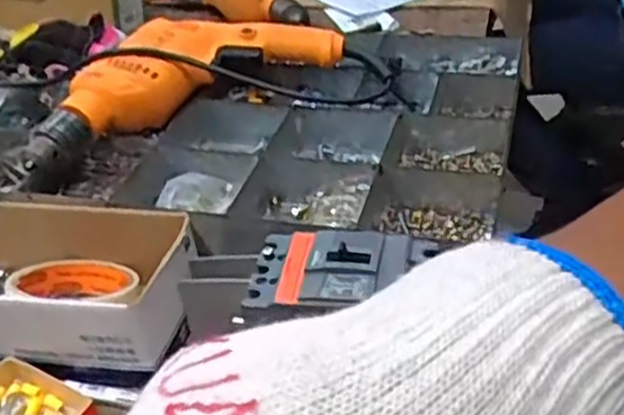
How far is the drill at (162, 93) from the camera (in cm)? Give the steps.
Endpoints: (21, 184), (343, 41)
Actual size ≈ 34.2 cm
Size in pixels = √((343 - 21)² + (184 - 41)²) = 352 px
Focal length ≈ 760 px
Depth = focal length × actual size / size in pixels = 760 × 34.2 / 352 = 73.8 cm
